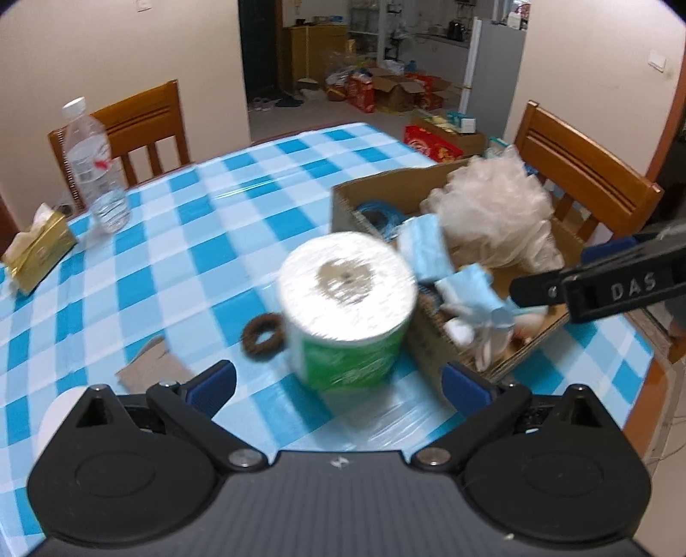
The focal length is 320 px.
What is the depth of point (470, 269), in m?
0.28
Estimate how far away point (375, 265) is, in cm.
23.5
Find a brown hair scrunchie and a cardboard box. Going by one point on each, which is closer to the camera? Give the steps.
Brown hair scrunchie: at (268, 321), depth ≈ 30.2 cm
Cardboard box: at (403, 188), depth ≈ 38.6 cm
Compare the depths: 30.2 < 38.6
Closer to the camera: brown hair scrunchie
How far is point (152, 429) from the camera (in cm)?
8.1
